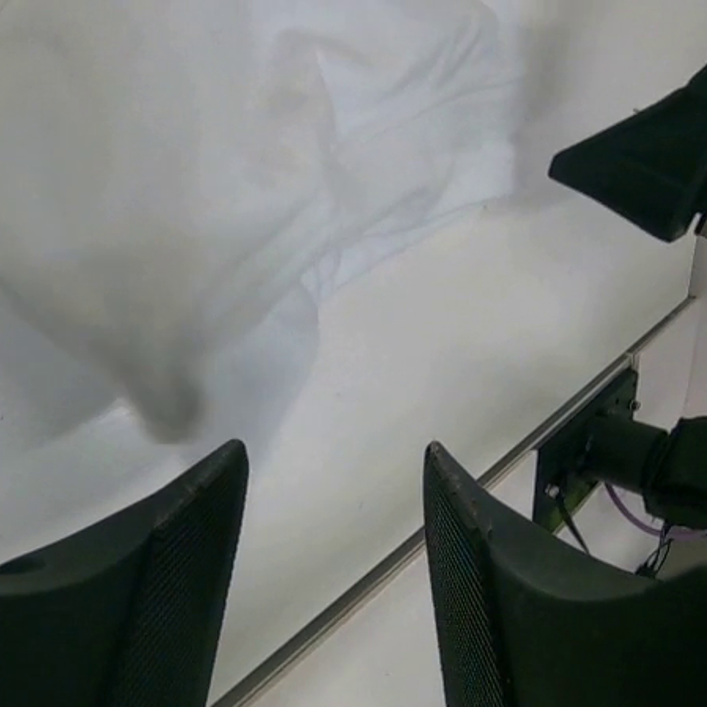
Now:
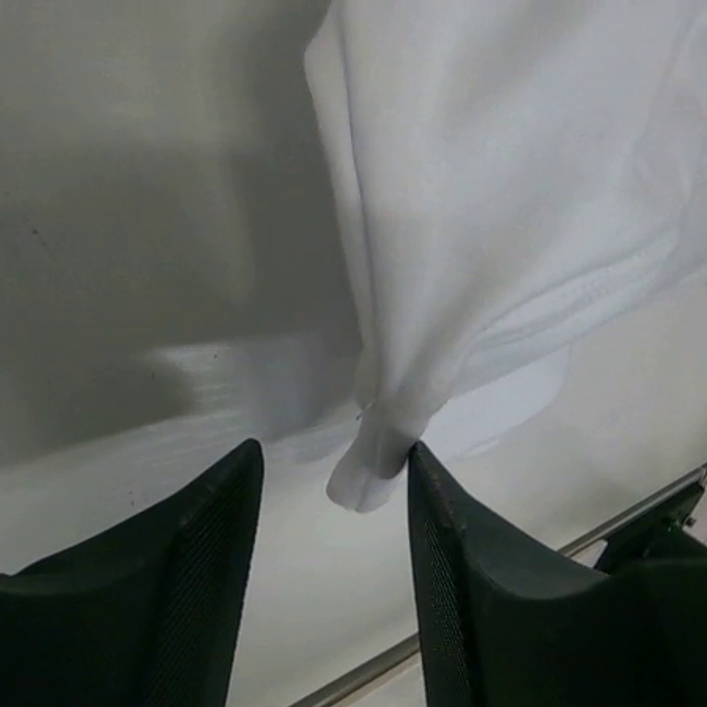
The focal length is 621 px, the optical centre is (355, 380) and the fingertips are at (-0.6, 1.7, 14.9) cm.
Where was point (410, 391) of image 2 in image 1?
[139, 392]
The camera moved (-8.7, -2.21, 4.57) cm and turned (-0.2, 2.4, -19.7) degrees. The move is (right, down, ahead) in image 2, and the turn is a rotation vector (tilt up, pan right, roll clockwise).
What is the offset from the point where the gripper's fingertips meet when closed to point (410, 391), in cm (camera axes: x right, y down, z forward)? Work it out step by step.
Same point in image 1: (139, 392)
Lens distortion: small
Corrected for the turn = (139, 392) rotated by (0.2, -2.4, 19.7) degrees = (119, 311)
Shift in x = 119 - 410 = -291 px
Pixels from centre = 119 - 355 = -236 px
Depth = (focal length × move right - pixels from centre × move ahead) / shift = (621 × (-8.7) - (-236) × 4.57) / (-291) = (-5402.7 - (-1078.52)) / (-291) = -4324.18 / (-291) = 14.9 cm
Right of the camera = (x - centre x) × depth / focal length = (410 - 355) × 14.9 / 621 = 1.3 cm
Down from the camera = (y - centre y) × depth / focal length = (391 - 380) × 14.9 / 621 = 0.3 cm
From the fingertips = (right, down, depth) - fingertips = (1.3, 0.3, 14.9) - (-0.6, 1.7, 14.9) = (1.9, -1.4, 0.0) cm
Between the fingers? maybe
